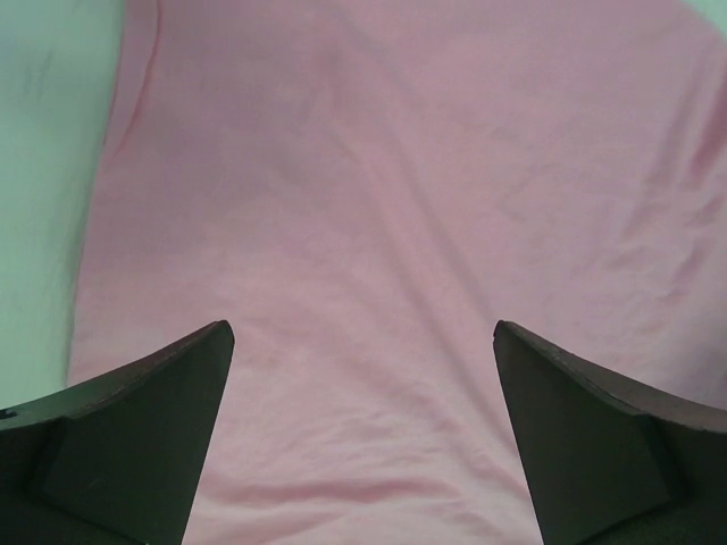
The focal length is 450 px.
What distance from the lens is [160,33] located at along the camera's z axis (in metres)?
0.199

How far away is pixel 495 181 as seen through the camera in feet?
0.910

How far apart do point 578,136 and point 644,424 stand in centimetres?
26.2

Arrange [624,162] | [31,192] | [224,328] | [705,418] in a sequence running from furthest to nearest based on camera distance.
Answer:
1. [624,162]
2. [31,192]
3. [224,328]
4. [705,418]

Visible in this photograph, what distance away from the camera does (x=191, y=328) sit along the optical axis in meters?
0.248

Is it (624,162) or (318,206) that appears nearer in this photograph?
(318,206)

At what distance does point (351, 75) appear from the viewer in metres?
0.229

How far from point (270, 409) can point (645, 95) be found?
0.320 meters

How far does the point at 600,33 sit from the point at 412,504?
35.5cm

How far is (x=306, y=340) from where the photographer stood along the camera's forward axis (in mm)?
273

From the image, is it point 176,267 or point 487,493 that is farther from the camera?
point 487,493

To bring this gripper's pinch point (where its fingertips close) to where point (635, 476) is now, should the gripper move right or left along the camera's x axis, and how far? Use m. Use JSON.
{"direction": "right", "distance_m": 0.046}

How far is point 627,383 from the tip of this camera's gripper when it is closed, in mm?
81

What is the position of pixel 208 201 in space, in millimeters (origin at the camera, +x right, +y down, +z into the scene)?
(-81, -40, 228)

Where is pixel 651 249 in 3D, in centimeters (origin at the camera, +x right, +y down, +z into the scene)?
(22.1, -2.4, 34.2)

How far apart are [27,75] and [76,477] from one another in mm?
197

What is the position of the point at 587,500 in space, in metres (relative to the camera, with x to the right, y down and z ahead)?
(0.044, 0.044, 0.088)

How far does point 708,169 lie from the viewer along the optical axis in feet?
1.093

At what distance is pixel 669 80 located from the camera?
0.965ft

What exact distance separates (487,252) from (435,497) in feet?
0.674

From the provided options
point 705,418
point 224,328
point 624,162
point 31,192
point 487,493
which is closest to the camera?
point 705,418

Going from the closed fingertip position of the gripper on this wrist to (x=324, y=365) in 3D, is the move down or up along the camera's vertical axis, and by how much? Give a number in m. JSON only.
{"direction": "down", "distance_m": 0.037}

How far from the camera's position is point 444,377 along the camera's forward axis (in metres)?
0.318

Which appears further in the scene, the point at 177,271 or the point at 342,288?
the point at 342,288

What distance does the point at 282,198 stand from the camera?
239mm

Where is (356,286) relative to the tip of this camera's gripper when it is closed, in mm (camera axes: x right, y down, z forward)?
(-5, -13, 122)

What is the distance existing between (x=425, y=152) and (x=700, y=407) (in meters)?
0.204
